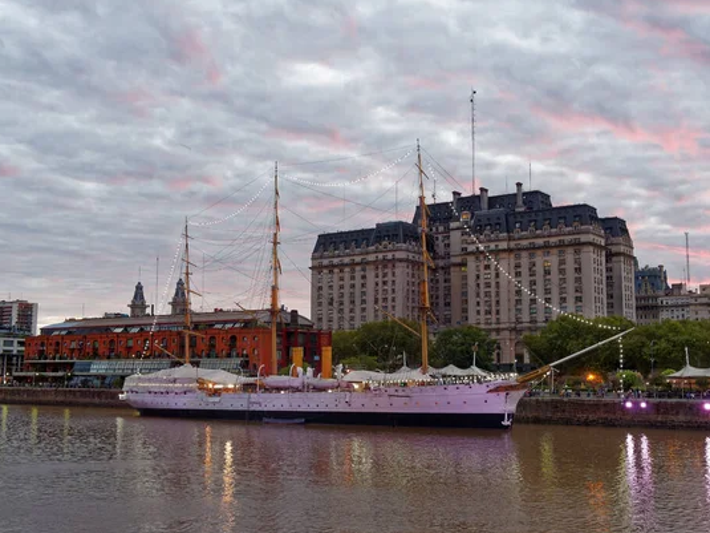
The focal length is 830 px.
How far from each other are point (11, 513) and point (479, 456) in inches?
1343

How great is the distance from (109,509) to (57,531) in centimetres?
476

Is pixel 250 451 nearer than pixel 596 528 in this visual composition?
No

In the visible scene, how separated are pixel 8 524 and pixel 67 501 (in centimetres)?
561

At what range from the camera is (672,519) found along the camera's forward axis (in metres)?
39.1

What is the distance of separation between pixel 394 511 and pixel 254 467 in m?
18.5

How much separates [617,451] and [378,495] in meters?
28.8

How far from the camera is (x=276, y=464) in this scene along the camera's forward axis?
2277 inches

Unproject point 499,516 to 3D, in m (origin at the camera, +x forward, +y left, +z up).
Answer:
(39.15, -6.81, -11.76)

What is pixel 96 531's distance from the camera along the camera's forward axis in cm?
3623

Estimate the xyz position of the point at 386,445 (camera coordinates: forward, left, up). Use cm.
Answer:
(7033, -269, -1518)

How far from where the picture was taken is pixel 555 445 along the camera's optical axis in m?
69.8

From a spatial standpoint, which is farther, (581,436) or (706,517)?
(581,436)

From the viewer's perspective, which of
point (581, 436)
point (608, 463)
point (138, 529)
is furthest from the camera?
point (581, 436)

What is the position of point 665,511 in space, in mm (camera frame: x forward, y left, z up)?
(40959, -15299, -12041)

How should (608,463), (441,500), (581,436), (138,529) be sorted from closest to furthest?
(138,529)
(441,500)
(608,463)
(581,436)

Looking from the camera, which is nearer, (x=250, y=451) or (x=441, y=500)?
(x=441, y=500)

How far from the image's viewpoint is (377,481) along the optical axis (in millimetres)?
49412

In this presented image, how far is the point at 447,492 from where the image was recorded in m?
45.8

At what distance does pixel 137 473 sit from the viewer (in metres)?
53.4

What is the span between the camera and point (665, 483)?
49.5 m

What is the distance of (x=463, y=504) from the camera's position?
42217 millimetres

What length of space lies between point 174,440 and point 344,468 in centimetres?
2725
